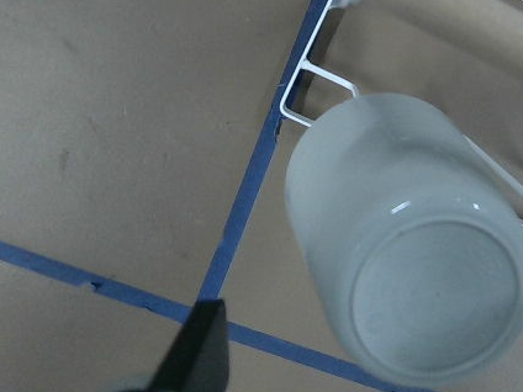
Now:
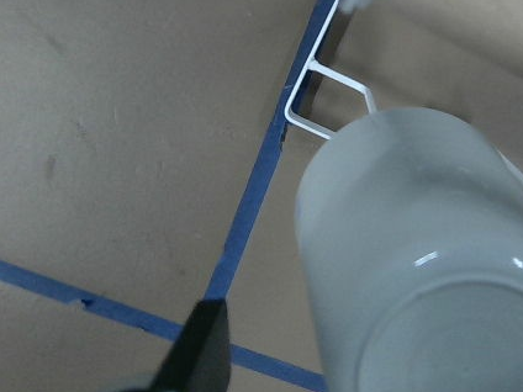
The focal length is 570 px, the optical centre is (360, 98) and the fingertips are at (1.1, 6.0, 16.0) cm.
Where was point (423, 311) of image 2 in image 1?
[402, 247]
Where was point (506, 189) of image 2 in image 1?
[468, 156]
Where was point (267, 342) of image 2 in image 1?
[264, 319]
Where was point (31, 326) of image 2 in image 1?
[43, 308]
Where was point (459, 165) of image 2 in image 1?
[428, 137]
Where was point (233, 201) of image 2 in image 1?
[232, 190]
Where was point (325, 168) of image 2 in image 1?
[315, 141]
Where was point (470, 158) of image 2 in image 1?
[437, 132]
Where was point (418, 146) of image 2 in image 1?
[394, 122]
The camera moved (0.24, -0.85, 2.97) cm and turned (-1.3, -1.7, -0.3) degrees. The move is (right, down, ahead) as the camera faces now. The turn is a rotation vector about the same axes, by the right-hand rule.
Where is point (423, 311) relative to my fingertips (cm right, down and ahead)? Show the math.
Same point in image 1: (402, 247)
Lens distortion: small
Without the rotation = (402, 247) rotated by (1.3, 1.7, 0.3) degrees = (418, 234)
Parallax in y = 234 − 311 = -77 px
Pixels from centre = 234 − 98 = 136 px
Depth = (focal length × move down − pixels from centre × move ahead) / parallax = (570 × (-0.85) − 136 × 2.97) / (-77) = (-484.5 − 403.92) / (-77) = -888.42 / (-77) = 11.5 cm
Right of the camera = (x − centre x) × depth / focal length = (423 − 360) × 11.5 / 570 = 1.3 cm
Down from the camera = (y − centre y) × depth / focal length = (311 − 98) × 11.5 / 570 = 4.3 cm
Offset = (right, down, depth) − fingertips = (1.3, 4.3, 11.5) − (1.1, 6.0, 16.0) = (0.2, -1.7, -4.5) cm
If I closed now, would that point be between the fingertips? no
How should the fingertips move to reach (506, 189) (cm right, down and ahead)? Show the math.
Same point in image 1: (468, 156)
Lens distortion: small
Without the rotation = (468, 156) rotated by (1.3, 1.7, 0.3) degrees = (485, 144)
Parallax in y = 144 − 189 = -45 px
Pixels from centre = 144 − 98 = 46 px
Depth = (focal length × move down − pixels from centre × move ahead) / parallax = (570 × (-0.85) − 46 × 2.97) / (-45) = (-484.5 − 136.62) / (-45) = -621.12 / (-45) = 13.8 cm
Right of the camera = (x − centre x) × depth / focal length = (506 − 360) × 13.8 / 570 = 3.5 cm
Down from the camera = (y − centre y) × depth / focal length = (189 − 98) × 13.8 / 570 = 2.2 cm
Offset = (right, down, depth) − fingertips = (3.5, 2.2, 13.8) − (1.1, 6.0, 16.0) = (2.4, -3.8, -2.2) cm
If I closed now, would that point be between the fingertips? no
